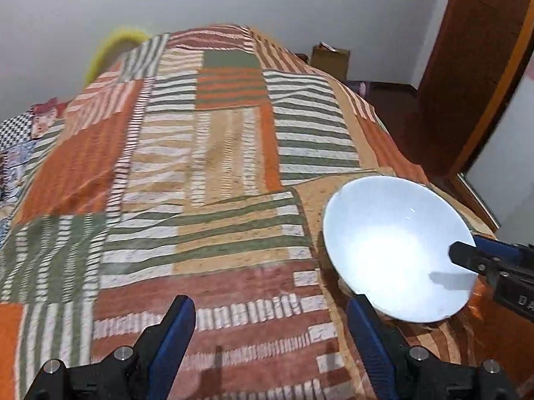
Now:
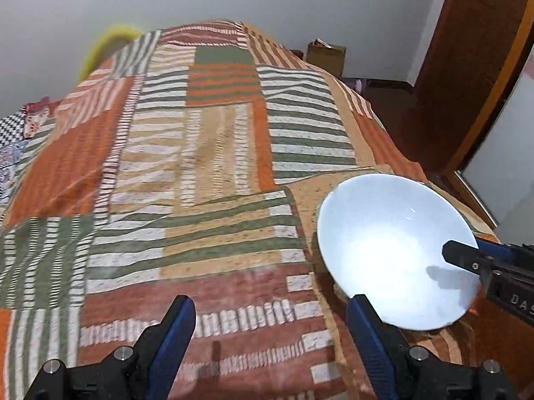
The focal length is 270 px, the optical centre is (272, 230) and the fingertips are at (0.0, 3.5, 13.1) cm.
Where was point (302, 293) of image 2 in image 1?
[309, 288]
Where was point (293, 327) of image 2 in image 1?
[299, 319]
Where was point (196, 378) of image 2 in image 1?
[207, 368]
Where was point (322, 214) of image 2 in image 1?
[328, 213]
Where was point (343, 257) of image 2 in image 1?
[347, 257]
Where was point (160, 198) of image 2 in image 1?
[171, 197]
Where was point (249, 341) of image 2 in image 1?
[258, 333]
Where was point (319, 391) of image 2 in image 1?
[325, 379]
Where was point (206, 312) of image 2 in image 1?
[217, 305]
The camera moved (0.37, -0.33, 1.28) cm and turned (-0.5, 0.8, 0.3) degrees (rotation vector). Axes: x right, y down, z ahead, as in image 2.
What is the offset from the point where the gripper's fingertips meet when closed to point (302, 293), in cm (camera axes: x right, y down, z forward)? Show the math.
Match in image 1: (309, 288)
Lens distortion: small
Corrected for the turn = (309, 288) rotated by (0.5, -0.8, -0.3) degrees = (305, 285)
Shift in y = 285 - 293 = -8 px, too small to triangulate
Depth ≈ 20.1 cm
Right of the camera = (x - centre x) * depth / focal length = (302 - 272) * 20.1 / 270 = 2.2 cm
Down from the camera = (y - centre y) * depth / focal length = (293 - 230) * 20.1 / 270 = 4.7 cm
From the fingertips = (right, down, depth) - fingertips = (2.2, 4.7, 20.1) - (0.0, 3.5, 13.1) = (2.2, 1.2, 7.0) cm
Would closing now pinch that exact spot? no
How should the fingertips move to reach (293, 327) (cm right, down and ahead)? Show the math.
Match in image 1: (299, 319)
Lens distortion: small
Corrected for the turn = (299, 319) rotated by (0.5, -0.8, -0.3) degrees = (296, 316)
Shift in y = 316 - 327 = -11 px
Pixels from centre = 316 - 230 = 86 px
Depth = (focal length * move down - pixels from centre * move ahead) / shift = (270 * (-0.33) - 86 * 1.28) / (-11) = (-89.1 - 110.08) / (-11) = -199.18 / (-11) = 18.1 cm
Right of the camera ≈ 1.4 cm
Down from the camera ≈ 6.8 cm
From the fingertips = (right, down, depth) - fingertips = (1.4, 6.8, 18.1) - (0.0, 3.5, 13.1) = (1.4, 3.3, 5.0) cm
Would closing now pinch that exact spot? no
